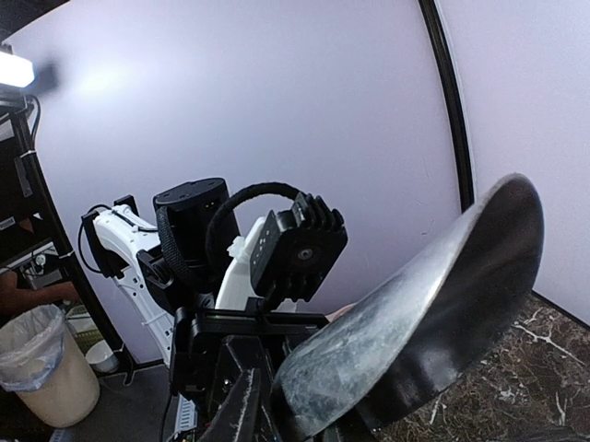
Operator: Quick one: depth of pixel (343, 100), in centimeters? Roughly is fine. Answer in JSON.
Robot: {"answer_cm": 66}
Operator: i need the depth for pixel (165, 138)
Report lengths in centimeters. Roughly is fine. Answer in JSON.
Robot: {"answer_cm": 62}
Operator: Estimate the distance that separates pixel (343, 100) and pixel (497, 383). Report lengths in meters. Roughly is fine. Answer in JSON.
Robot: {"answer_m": 0.65}
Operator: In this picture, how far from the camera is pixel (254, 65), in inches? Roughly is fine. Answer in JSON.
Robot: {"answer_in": 24}
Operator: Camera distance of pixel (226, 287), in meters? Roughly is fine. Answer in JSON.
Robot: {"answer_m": 0.18}
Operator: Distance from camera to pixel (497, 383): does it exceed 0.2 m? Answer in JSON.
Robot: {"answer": true}
